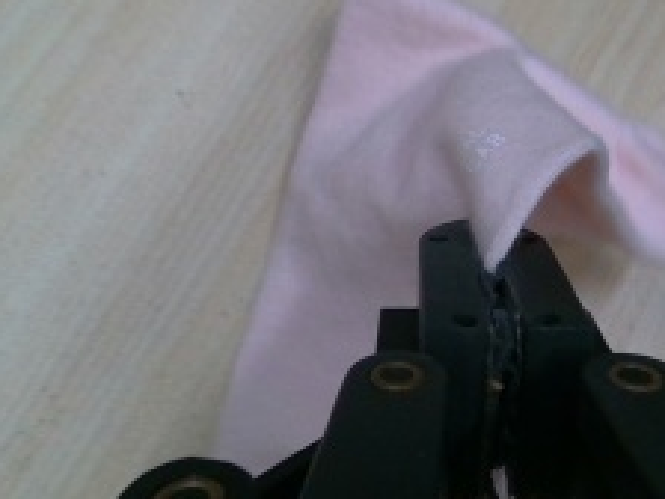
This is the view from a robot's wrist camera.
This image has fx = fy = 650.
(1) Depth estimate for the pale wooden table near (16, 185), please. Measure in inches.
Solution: 6.0 inches.
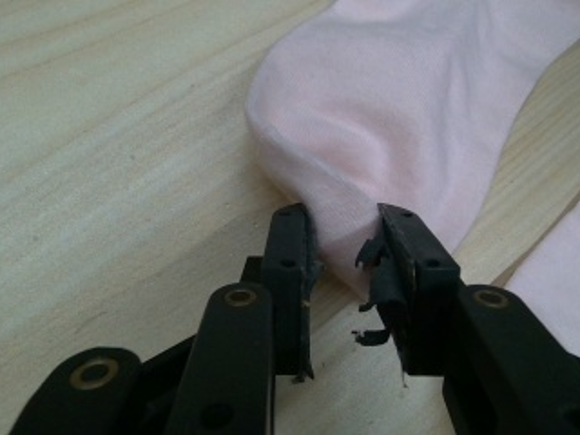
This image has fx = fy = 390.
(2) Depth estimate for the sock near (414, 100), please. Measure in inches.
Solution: 4.1 inches.
